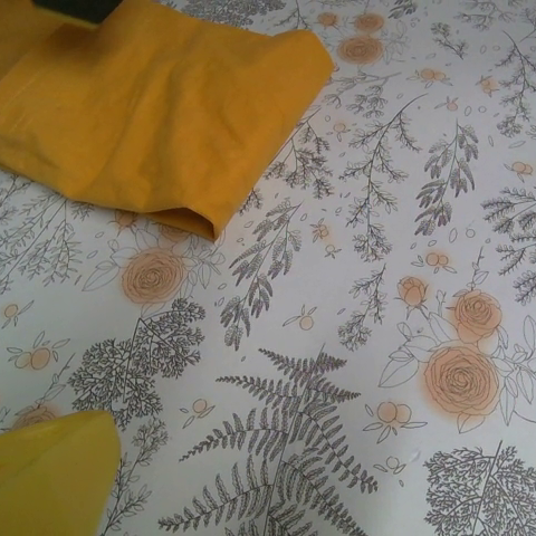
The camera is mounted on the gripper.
[request] I want to touch the orange cloth at pixel (155, 114). How should I move, in my own frame? I need it in metres.
[reply] 0.124 metres left, 0.036 metres up, 0.258 metres forward.
